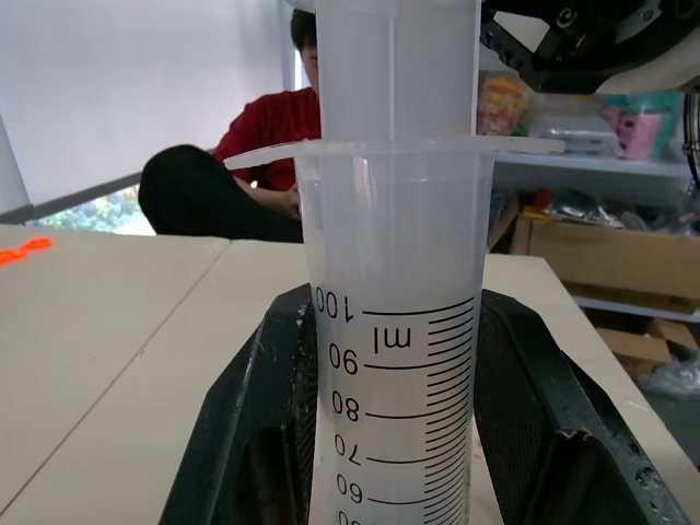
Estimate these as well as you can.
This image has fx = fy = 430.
From where this photo was taken, how far away is point [278, 125]? In millimeters, please. Just the number.
Answer: 1023
Give me the range from the camera to point [438, 30]. In millimeters, please. Just the number.
Answer: 66
Need the farther of point [358, 129] and point [226, 142] from the camera.
Answer: point [226, 142]
By how much does the camera's distance to point [131, 356] exceed its distance to point [474, 16]? In millimeters, please. Just the number.
Answer: 270
